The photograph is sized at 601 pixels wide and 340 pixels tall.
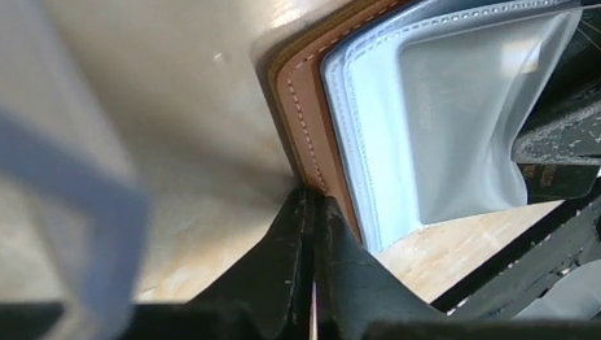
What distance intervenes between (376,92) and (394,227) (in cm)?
5.8

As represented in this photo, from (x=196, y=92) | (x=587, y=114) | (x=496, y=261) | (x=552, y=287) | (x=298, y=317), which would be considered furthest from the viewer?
(x=552, y=287)

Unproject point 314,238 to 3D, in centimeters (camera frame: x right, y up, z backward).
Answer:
(0.3, -1.3, -11.0)

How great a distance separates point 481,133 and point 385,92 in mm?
31

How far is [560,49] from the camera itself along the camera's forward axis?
0.396 feet

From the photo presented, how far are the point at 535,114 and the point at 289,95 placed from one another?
2.53 inches

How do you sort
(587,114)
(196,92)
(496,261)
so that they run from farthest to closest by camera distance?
(496,261) → (587,114) → (196,92)

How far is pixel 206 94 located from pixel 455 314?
0.275 m

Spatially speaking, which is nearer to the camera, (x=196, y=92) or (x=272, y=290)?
(x=272, y=290)

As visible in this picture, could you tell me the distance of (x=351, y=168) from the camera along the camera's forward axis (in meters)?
0.137

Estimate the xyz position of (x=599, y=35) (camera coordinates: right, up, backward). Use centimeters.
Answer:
(6.6, 3.0, -12.0)

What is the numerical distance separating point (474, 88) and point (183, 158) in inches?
2.64

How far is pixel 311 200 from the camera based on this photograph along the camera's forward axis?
13.6 centimetres

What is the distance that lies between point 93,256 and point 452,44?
0.089 metres

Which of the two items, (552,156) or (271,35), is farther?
(552,156)

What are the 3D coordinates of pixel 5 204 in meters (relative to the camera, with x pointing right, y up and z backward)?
(-0.051, -0.006, -0.099)

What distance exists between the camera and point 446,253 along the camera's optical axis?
0.838 feet

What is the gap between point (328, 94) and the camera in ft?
0.380

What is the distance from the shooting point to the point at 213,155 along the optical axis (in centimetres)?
12.0

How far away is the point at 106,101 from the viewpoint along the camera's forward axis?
0.095 m

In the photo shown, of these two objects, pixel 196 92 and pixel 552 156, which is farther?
pixel 552 156

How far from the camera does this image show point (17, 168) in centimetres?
9.5

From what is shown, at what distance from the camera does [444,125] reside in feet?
0.448
